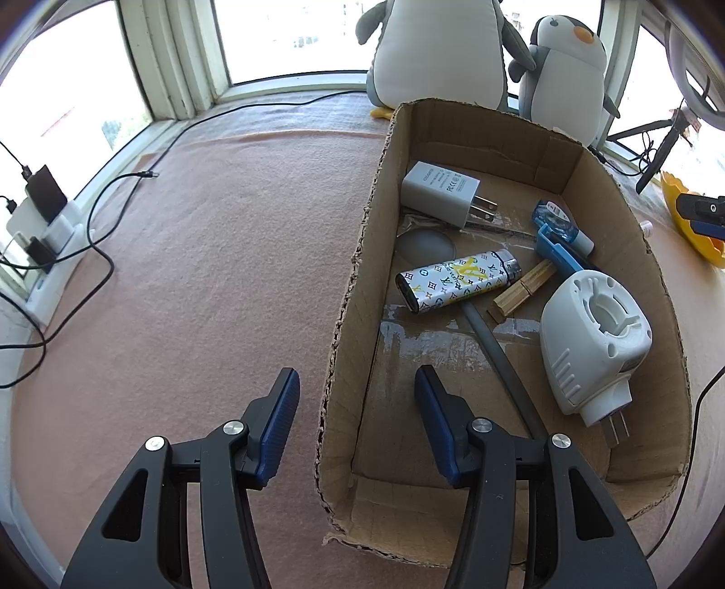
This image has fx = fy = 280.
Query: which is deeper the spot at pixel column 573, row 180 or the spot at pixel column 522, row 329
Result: the spot at pixel column 573, row 180
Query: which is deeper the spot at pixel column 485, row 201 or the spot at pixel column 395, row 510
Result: the spot at pixel column 485, row 201
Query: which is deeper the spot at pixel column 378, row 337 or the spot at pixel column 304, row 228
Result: the spot at pixel column 304, row 228
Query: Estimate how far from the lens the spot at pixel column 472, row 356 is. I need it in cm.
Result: around 13.2 centimeters
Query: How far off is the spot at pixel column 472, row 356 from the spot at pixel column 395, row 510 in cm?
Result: around 8.3 centimeters
